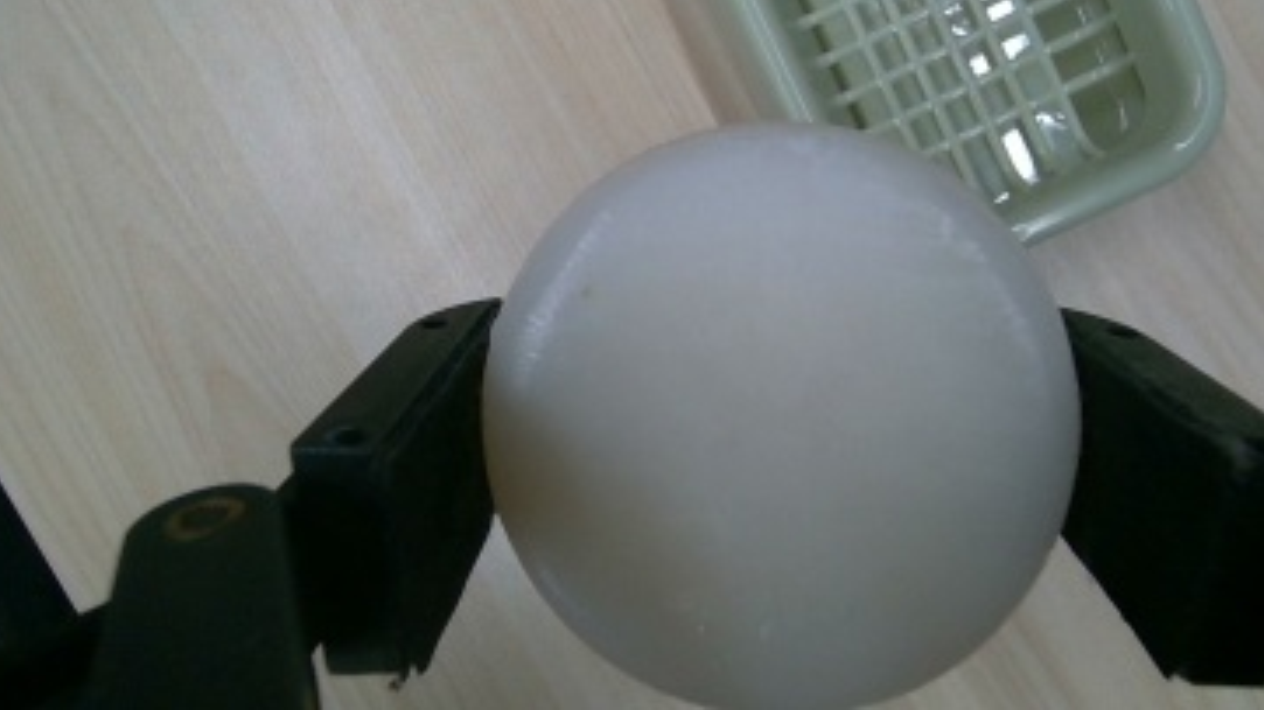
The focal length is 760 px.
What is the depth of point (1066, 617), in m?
0.20
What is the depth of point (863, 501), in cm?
7.6
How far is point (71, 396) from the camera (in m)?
0.20
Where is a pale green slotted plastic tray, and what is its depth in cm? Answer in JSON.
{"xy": [954, 12], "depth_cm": 17.2}
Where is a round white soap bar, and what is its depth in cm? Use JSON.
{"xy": [779, 386], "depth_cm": 7.6}
